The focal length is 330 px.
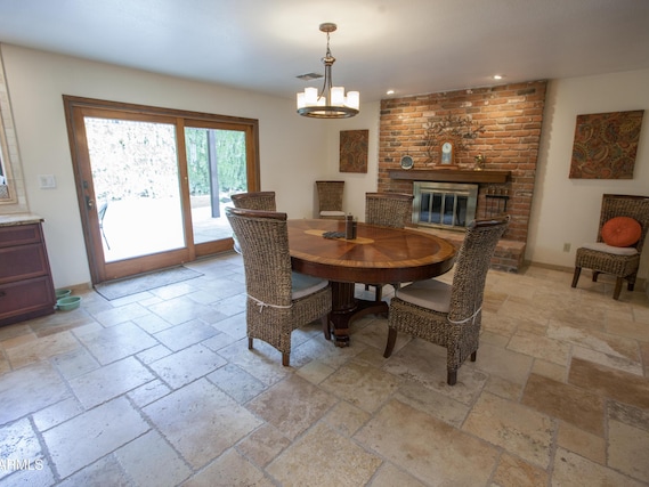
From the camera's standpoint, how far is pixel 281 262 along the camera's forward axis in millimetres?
2015

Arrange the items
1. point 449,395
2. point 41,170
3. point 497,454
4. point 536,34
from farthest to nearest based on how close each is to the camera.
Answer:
point 41,170 → point 536,34 → point 449,395 → point 497,454

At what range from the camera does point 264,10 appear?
7.35 ft

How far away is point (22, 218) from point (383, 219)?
3195 mm

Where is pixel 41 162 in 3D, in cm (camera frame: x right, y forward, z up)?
(-268, 316, 77)

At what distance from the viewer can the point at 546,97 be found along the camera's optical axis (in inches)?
160

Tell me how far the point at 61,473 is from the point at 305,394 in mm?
1151

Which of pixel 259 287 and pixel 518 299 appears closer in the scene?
pixel 259 287

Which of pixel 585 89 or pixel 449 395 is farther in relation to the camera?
pixel 585 89

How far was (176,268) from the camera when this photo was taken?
4.26 m

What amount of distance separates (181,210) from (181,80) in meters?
1.58

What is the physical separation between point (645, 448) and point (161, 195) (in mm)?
4745

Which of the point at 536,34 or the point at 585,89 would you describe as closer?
the point at 536,34

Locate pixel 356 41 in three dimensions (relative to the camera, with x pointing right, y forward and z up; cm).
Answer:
(27, 278, 169)

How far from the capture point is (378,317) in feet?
9.71

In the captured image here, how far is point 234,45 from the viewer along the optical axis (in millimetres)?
2878

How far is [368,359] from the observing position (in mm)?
2299

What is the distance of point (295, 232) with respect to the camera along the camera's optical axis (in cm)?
287

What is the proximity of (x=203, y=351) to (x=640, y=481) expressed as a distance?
2436 mm

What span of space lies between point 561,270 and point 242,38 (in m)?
4.53

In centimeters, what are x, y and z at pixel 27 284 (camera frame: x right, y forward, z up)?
(-249, 280, -35)

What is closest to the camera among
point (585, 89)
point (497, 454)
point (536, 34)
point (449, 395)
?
point (497, 454)

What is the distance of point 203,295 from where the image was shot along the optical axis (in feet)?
11.2
